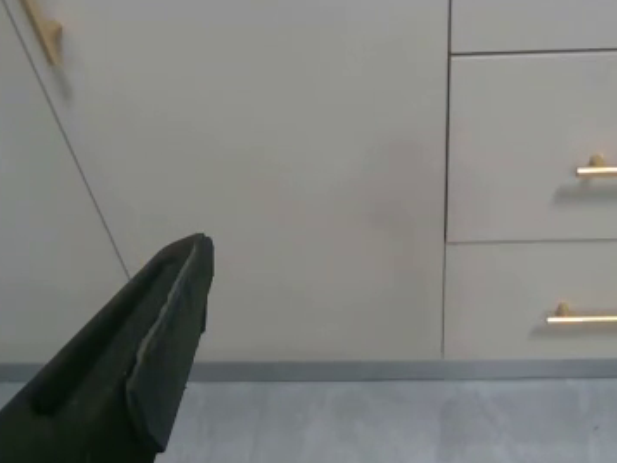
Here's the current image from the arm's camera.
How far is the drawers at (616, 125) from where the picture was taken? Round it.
Roughly 20 inches.
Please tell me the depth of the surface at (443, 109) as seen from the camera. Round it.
Roughly 21 inches.
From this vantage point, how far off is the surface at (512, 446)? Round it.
Roughly 28 inches.
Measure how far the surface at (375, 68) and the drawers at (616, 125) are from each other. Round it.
Roughly 9 inches.
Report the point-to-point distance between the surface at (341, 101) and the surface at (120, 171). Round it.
Roughly 10 inches.
